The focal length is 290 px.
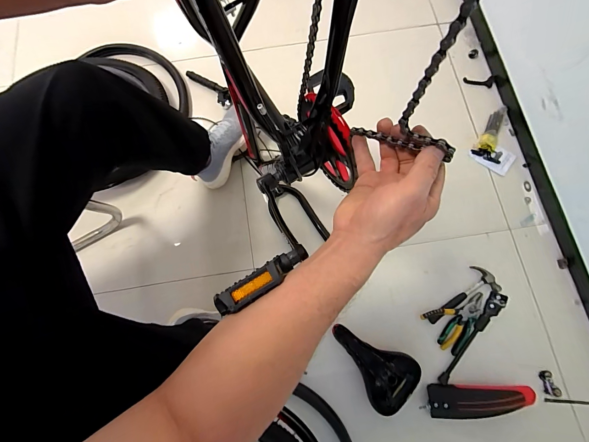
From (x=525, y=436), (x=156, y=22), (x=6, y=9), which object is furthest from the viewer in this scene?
(x=156, y=22)

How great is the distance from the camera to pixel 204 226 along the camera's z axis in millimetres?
917

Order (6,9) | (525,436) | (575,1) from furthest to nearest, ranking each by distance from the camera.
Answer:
(525,436) > (575,1) > (6,9)

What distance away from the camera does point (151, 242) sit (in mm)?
905

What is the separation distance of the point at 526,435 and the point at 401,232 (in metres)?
0.977

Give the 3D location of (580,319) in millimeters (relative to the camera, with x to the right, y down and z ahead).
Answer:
(814, 280, 860)

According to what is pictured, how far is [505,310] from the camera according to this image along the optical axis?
2.743 ft

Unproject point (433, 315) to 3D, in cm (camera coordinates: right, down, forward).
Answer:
(38.5, 26.2, 82.4)

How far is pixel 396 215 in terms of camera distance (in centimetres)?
26.4

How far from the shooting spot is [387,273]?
87.6 centimetres

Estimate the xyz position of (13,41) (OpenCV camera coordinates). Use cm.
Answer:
(-104.2, -66.2, 101.8)

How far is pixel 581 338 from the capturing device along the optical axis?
0.847 metres

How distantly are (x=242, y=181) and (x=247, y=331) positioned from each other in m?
0.718

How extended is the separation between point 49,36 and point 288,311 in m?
1.392

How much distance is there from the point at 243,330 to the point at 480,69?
1199 millimetres

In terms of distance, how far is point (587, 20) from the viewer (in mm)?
737

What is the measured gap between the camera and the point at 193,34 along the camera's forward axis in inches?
39.79

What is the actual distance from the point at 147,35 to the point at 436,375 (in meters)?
1.448

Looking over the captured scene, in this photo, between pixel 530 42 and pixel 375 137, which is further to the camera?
pixel 530 42

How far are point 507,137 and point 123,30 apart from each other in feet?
4.539

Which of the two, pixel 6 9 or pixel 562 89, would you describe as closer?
pixel 6 9

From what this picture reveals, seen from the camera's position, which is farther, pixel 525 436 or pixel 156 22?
pixel 156 22

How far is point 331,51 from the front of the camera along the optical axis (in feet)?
0.957
